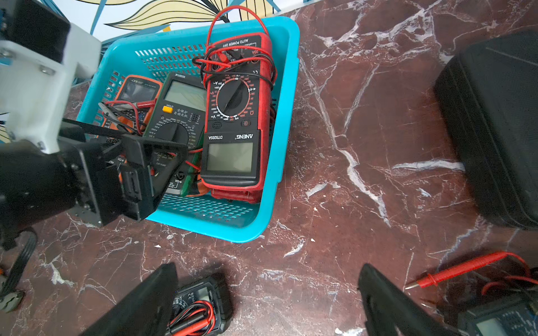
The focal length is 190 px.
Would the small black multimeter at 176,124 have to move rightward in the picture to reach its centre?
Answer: Yes.
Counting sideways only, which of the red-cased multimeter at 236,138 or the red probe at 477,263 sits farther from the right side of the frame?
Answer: The red-cased multimeter.
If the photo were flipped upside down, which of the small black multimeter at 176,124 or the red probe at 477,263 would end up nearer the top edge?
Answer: The red probe.
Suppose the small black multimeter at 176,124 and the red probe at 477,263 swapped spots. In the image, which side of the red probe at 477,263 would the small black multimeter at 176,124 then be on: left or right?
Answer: Right.
